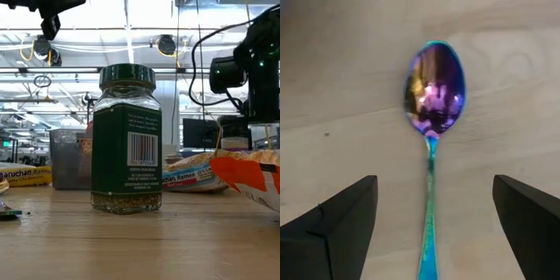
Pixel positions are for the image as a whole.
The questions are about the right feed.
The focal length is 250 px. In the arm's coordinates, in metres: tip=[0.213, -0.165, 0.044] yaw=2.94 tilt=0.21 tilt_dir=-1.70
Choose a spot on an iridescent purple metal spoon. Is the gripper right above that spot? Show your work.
Iridescent purple metal spoon: pixel (432, 102)
Spot straight below the gripper: (428, 159)
Error right in the image: about 0.002 m
Error up in the image: about 0.036 m
Image right, in the arm's axes = (cos(yaw), sin(yaw)) = (cos(2.94), sin(2.94)) = (-0.980, 0.200)
Image up, in the arm's axes = (-sin(yaw), cos(yaw)) = (-0.200, -0.980)
Move = error right * image right + error up * image up = 0.002 * (-0.980, 0.200) + 0.036 * (-0.200, -0.980) = (-0.009, -0.035) m
Goal = tip + move = (0.213, -0.165) + (-0.009, -0.035) = (0.204, -0.200) m
Length of the move = sqrt((-0.009)^2 + (-0.035)^2) = 0.036 m
Lined up (within 0.02 m)? 0.036 >= 0.02, so no
